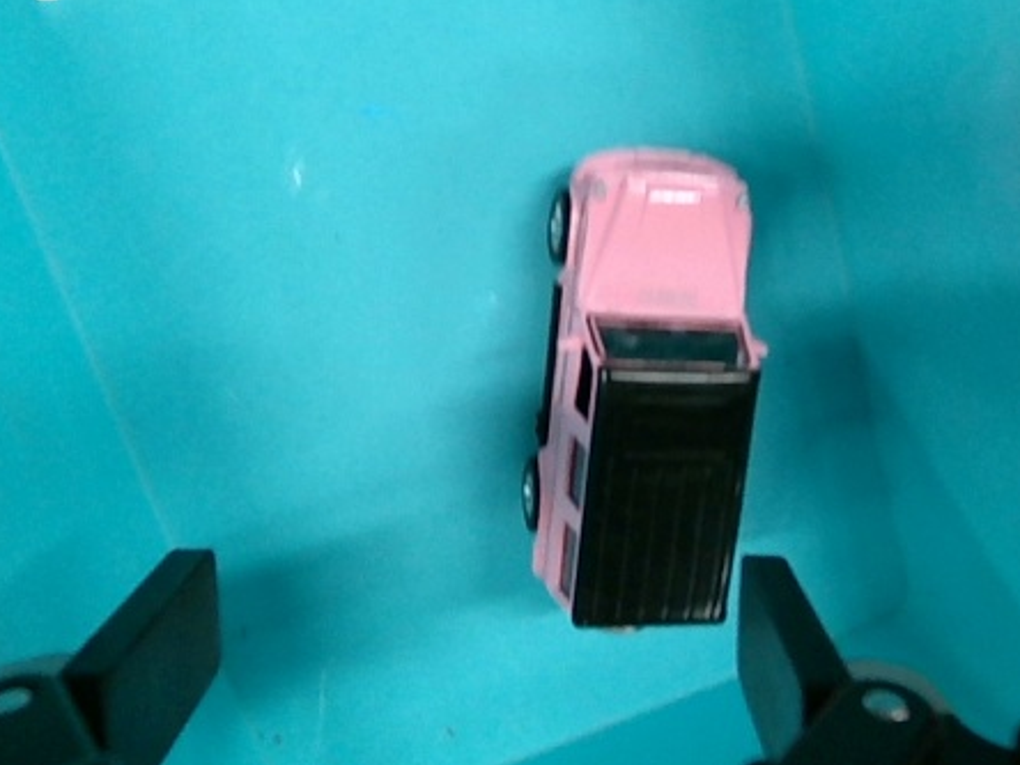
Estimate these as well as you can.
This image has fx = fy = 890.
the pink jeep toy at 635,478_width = 4.6 centimetres
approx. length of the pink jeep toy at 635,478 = 10.2 centimetres
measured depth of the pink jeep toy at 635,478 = 18.1 centimetres
